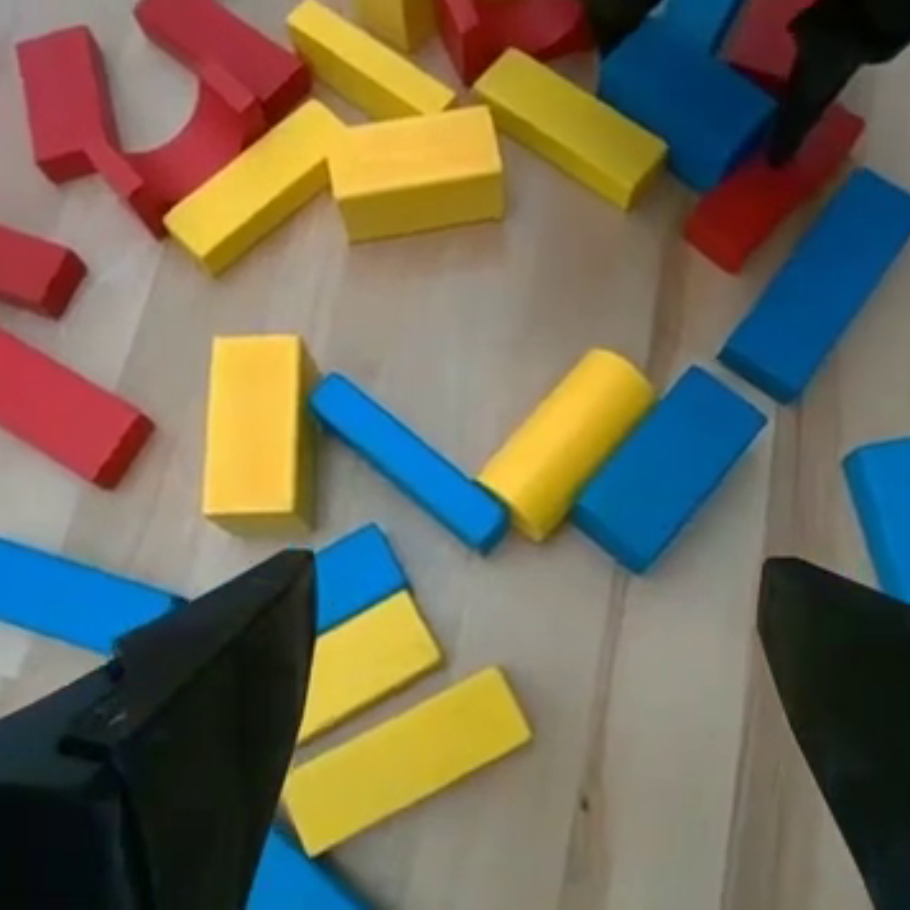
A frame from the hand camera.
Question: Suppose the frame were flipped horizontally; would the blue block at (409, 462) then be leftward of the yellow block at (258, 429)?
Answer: yes

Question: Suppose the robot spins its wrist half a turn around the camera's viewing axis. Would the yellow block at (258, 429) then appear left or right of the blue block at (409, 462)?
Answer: right

